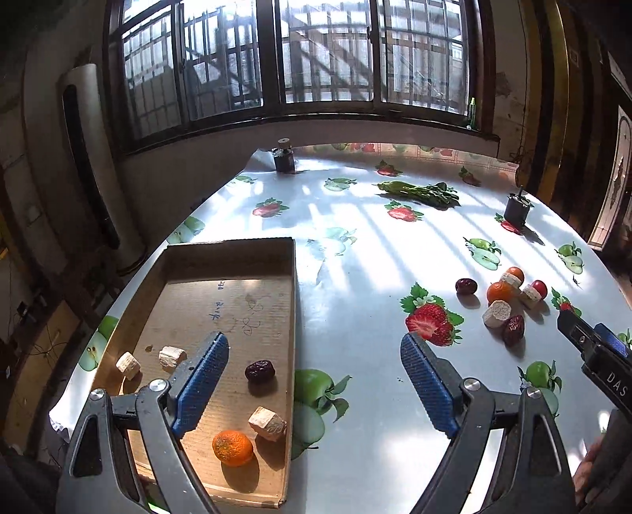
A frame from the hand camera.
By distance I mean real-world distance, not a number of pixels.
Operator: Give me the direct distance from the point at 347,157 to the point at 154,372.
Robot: 0.710 m
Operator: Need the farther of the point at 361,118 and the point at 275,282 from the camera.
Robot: The point at 361,118
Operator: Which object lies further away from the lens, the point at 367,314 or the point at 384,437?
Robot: The point at 367,314
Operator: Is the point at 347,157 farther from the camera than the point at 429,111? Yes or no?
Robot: No
